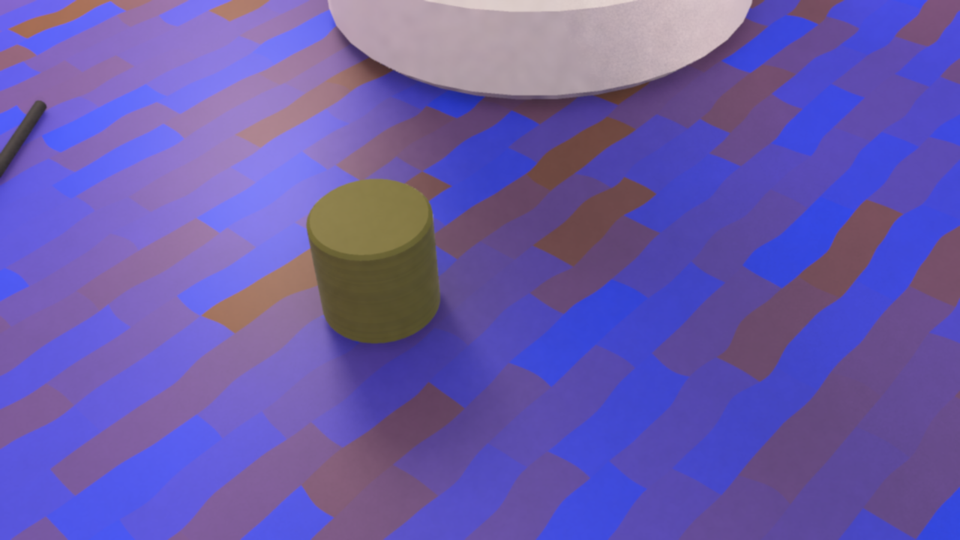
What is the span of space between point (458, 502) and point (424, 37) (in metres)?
0.15

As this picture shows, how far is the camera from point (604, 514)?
8.04 inches

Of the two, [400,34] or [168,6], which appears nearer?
[400,34]

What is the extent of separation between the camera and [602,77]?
303 millimetres

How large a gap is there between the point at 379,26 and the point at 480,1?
0.124 feet

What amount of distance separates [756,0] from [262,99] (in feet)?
0.54

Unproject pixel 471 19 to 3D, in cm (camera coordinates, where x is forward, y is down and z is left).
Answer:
(29.2, -7.0, 0.2)

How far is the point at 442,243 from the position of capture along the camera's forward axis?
265 mm

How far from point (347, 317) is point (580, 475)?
0.06 meters

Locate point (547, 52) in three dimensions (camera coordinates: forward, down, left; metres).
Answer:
(0.296, -0.061, -0.019)

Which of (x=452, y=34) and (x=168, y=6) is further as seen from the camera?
(x=168, y=6)

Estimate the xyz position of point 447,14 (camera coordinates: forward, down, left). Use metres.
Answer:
(0.294, -0.071, 0.009)

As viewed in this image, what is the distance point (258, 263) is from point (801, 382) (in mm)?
132

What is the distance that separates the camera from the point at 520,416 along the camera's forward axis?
22.3cm

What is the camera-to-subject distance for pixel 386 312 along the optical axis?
0.23 metres

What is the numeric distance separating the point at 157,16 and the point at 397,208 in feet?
0.56

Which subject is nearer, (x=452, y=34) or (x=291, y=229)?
(x=291, y=229)

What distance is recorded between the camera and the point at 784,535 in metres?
0.20

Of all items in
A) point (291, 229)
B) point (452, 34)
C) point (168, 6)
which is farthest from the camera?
point (168, 6)

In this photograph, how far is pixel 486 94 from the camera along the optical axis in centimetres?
31.0

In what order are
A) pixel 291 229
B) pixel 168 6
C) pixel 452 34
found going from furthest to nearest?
1. pixel 168 6
2. pixel 452 34
3. pixel 291 229

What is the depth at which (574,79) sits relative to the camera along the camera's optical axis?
0.992 feet

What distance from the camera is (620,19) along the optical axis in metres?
0.29
